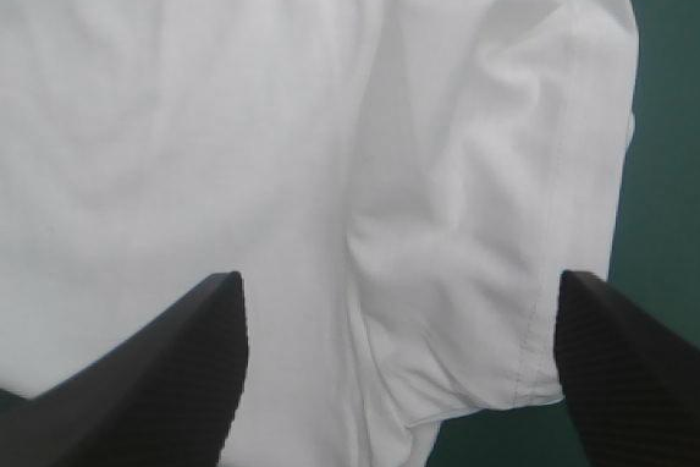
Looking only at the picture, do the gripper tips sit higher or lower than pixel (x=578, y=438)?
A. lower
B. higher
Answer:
B.
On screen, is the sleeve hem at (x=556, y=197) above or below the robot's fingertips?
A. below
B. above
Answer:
B.
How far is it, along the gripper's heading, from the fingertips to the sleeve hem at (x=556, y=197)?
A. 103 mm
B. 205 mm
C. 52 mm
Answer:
A.
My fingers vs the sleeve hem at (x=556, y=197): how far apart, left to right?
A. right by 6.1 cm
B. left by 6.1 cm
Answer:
A.
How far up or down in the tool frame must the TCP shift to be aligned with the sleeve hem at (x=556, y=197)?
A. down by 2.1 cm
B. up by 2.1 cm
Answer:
A.
